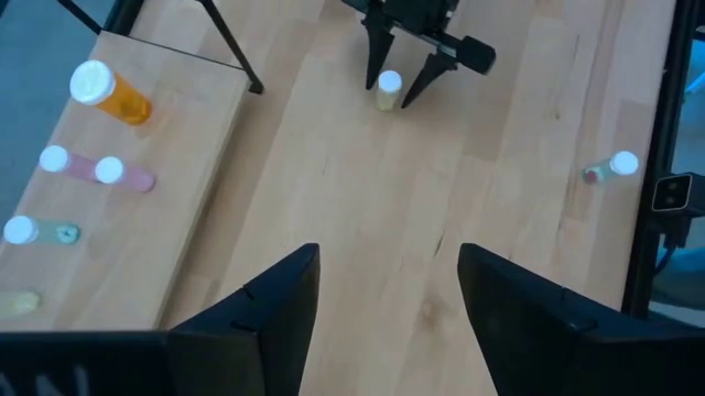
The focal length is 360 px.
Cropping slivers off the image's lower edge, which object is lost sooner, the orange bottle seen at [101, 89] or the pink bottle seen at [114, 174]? the pink bottle
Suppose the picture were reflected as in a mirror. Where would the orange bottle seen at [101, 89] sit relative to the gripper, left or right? right
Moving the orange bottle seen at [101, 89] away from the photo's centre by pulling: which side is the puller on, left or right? left
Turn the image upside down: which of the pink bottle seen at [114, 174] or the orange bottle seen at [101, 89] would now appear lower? the orange bottle
